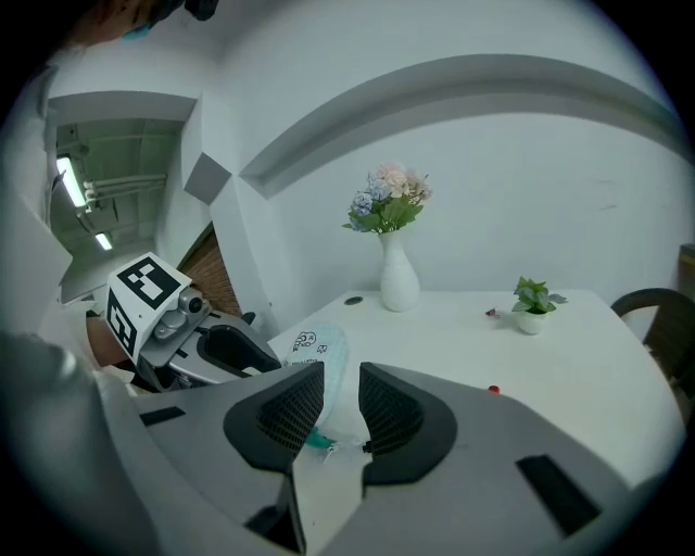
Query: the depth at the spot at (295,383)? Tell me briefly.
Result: Roughly 7.2 cm from the viewpoint.
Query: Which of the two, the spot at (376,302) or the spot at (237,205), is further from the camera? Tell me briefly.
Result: That's the spot at (237,205).
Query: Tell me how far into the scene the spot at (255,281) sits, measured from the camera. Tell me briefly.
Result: I'd estimate 81.9 cm.
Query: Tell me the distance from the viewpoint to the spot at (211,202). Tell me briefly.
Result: I'd say 83.3 cm.
